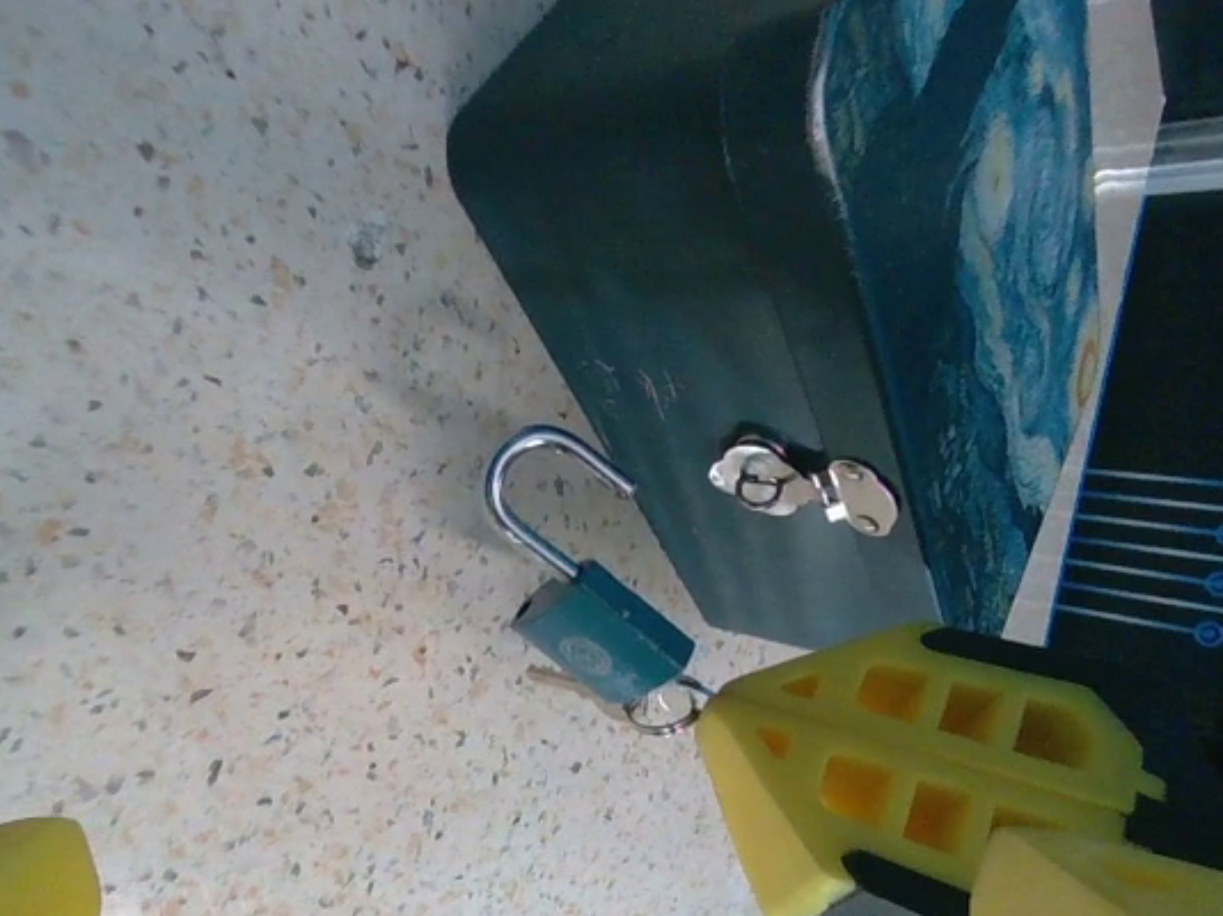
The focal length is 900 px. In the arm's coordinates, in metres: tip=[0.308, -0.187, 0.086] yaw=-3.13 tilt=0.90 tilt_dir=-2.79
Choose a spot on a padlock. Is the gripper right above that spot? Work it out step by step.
Padlock: at (582, 621)
Going straight down, the gripper lands at: (168, 693)
Error right in the picture: about 0.052 m
Error up in the picture: about 0.008 m
Picture right, in the arm's axes = (cos(yaw), sin(yaw)) = (cos(-3.13), sin(-3.13)) = (-1.000, -0.012)
Picture up, in the arm's axes = (-sin(yaw), cos(yaw)) = (0.012, -1.000)
Move = error right * picture right + error up * picture up = 0.052 * (-1.000, -0.012) + 0.008 * (0.012, -1.000) = (-0.052, -0.009) m
Goal = tip + move = (0.308, -0.187) + (-0.052, -0.009) = (0.256, -0.196) m
Length of the move = sqrt((-0.052)^2 + (-0.009)^2) = 0.053 m
Lined up (within 0.02 m)? 0.053 >= 0.02, so no
